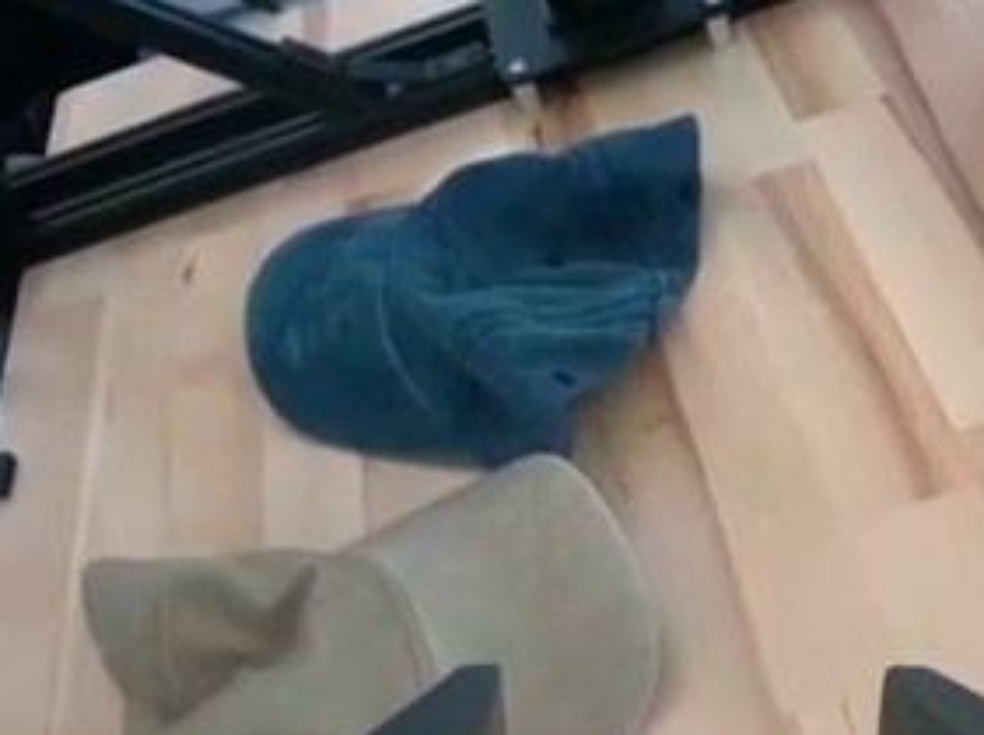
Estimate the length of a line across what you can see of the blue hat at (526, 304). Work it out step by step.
Actual span ~ 20.2 cm
Edge pixels: (255, 364), (696, 267)
Span in the image = sqrt((696 - 255)**2 + (364 - 267)**2) = 452 px
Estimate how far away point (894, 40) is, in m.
0.56
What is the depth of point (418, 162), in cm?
60.6
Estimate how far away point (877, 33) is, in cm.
56.7
